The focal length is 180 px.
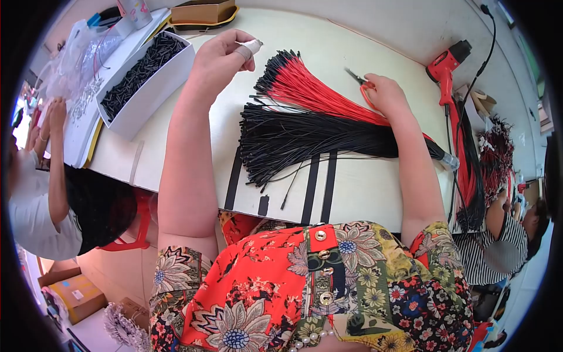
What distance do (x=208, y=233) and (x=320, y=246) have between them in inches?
6.69

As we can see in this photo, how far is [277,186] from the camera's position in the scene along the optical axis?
29.4 cm

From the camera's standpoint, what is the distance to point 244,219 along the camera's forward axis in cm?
46.8

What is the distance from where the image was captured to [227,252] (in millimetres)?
217

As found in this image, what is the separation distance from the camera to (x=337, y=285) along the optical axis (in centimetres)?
15.4

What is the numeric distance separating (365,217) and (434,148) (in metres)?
0.259

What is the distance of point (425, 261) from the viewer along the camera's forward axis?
17.2 cm

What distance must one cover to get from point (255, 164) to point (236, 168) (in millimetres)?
36

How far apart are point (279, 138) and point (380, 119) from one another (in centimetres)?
21.7

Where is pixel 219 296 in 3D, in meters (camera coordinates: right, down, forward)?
(-0.072, 0.133, 0.161)

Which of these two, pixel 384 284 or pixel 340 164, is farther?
pixel 340 164

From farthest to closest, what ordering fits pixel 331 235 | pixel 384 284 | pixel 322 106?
pixel 322 106 → pixel 331 235 → pixel 384 284

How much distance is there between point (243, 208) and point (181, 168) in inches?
4.79

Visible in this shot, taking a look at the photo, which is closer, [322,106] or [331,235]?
[331,235]

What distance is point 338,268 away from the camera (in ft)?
0.558

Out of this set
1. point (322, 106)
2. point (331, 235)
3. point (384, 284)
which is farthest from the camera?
point (322, 106)

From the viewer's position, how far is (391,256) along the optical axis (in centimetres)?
17.6

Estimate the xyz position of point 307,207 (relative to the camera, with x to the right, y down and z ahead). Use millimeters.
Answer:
(39, 49, 297)

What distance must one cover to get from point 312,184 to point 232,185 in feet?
0.440

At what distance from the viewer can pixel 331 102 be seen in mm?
317

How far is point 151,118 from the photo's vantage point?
284 millimetres

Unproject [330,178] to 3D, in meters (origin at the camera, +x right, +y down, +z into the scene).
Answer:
(0.082, 0.002, 0.312)

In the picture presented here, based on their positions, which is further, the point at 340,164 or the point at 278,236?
the point at 340,164
